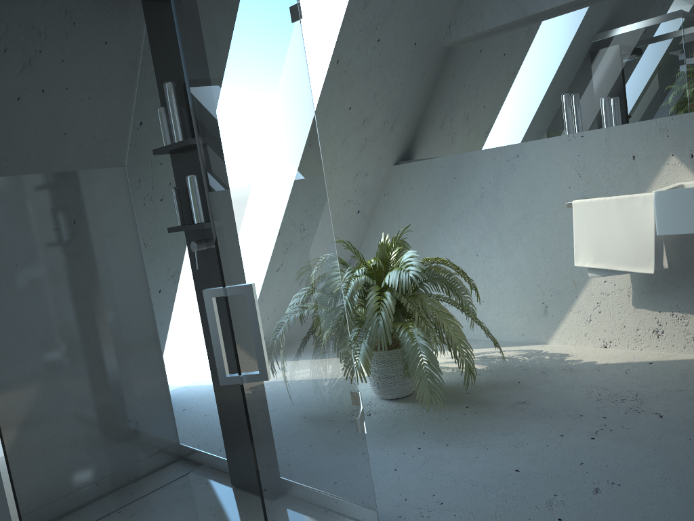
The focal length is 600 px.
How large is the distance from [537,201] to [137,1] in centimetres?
238

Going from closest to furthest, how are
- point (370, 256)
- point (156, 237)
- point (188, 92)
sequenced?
point (188, 92), point (156, 237), point (370, 256)

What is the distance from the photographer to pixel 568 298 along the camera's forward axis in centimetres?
353

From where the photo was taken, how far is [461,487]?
7.10ft

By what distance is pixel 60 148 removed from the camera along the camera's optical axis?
241 centimetres

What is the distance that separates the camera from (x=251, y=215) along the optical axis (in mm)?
1056

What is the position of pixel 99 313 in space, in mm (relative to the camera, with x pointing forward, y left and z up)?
(2575, 1058, -228)

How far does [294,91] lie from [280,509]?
1.02 metres

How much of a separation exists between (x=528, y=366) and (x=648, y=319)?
69 cm

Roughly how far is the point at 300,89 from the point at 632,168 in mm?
2212

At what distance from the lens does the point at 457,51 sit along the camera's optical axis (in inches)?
151

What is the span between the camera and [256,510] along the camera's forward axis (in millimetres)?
2236

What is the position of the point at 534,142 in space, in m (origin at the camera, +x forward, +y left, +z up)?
(3.48, -1.09, 0.69)

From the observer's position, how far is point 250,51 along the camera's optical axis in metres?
1.20

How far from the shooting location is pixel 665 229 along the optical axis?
2.73 m

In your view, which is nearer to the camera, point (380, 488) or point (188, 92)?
point (188, 92)

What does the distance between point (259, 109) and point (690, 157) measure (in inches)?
101

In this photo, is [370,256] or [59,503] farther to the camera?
[370,256]

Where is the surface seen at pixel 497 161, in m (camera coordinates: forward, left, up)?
(3.66, -0.92, 0.60)

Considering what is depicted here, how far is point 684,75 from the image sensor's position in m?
3.02

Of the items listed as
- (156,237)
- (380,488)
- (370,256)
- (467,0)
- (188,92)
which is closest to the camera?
(188,92)

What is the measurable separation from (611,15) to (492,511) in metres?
2.61

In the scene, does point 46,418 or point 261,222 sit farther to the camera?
point 46,418
